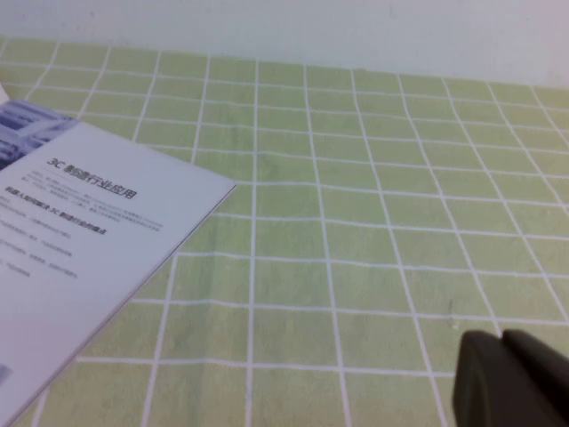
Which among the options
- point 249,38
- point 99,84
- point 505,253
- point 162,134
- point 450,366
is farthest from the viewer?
point 249,38

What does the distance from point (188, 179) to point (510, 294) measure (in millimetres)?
222

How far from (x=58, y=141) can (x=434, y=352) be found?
290 mm

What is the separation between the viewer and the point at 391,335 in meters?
0.297

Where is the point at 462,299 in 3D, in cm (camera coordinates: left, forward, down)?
(-10.8, 32.4, 4.4)

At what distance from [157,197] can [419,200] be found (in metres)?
0.185

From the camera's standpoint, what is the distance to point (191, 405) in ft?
0.827

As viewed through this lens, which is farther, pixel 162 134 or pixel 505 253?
pixel 162 134

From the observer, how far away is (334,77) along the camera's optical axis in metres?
0.517

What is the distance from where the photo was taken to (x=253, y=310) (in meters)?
0.297

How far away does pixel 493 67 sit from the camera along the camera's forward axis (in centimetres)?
53.5

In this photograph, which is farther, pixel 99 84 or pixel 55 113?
pixel 99 84

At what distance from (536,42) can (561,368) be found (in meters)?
0.505

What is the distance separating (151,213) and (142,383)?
12.1 centimetres

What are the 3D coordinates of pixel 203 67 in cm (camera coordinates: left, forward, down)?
(7.3, 50.0, -14.6)

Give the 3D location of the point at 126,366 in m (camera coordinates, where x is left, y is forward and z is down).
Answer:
(0.075, 0.263, 0.069)

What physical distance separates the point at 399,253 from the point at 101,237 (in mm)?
185

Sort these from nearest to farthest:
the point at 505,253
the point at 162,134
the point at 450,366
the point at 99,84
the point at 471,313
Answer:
1. the point at 450,366
2. the point at 471,313
3. the point at 505,253
4. the point at 162,134
5. the point at 99,84

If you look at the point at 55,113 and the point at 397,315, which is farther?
the point at 55,113

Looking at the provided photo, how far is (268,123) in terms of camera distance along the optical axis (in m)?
0.444

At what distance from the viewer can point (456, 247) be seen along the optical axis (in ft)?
1.174

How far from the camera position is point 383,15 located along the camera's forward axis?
0.497 meters

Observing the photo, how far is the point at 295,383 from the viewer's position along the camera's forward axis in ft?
0.877
